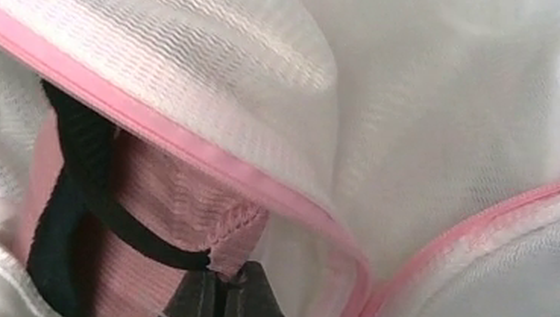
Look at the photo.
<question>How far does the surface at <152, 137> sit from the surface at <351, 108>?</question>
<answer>7.1 centimeters</answer>
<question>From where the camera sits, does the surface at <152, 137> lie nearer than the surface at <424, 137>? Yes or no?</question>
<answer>yes</answer>
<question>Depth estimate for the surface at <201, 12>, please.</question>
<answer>15.0 centimeters</answer>
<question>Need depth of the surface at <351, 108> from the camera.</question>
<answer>18.6 centimeters</answer>
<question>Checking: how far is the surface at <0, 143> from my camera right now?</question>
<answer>18.7 centimeters</answer>
